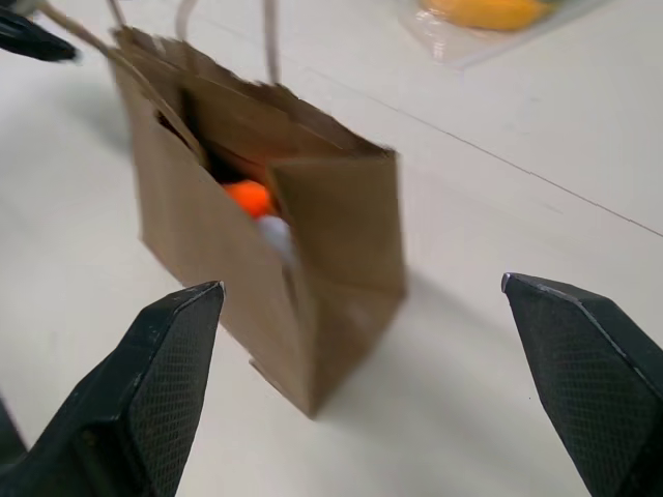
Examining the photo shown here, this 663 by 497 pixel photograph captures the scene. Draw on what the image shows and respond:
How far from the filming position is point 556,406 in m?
0.080

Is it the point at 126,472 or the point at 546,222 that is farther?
the point at 546,222

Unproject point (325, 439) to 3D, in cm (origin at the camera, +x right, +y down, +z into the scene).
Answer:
(-0.1, 10.0, 21.4)

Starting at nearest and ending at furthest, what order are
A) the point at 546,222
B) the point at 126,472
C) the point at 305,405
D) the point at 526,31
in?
the point at 126,472 → the point at 305,405 → the point at 546,222 → the point at 526,31

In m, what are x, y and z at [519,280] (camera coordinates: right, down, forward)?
(0.045, 0.007, 0.095)

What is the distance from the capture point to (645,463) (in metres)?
0.062

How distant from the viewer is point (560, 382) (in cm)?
7.8

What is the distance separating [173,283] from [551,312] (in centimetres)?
25.2

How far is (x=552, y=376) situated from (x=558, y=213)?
265 millimetres

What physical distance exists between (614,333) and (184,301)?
0.252 ft

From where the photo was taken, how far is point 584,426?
71mm

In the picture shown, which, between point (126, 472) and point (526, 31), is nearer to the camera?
point (126, 472)

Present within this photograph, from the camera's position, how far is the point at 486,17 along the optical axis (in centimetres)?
43.2

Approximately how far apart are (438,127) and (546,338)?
1.029 ft

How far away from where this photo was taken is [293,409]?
0.735 ft

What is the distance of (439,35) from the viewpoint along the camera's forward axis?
17.30 inches

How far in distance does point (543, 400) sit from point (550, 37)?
467 mm

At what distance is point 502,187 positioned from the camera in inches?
12.70

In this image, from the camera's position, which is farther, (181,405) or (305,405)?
(305,405)

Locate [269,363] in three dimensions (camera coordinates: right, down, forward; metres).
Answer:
(-0.032, 0.064, 0.228)

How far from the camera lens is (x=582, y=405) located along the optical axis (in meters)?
0.072

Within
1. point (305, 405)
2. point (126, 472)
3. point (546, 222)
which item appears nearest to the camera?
point (126, 472)
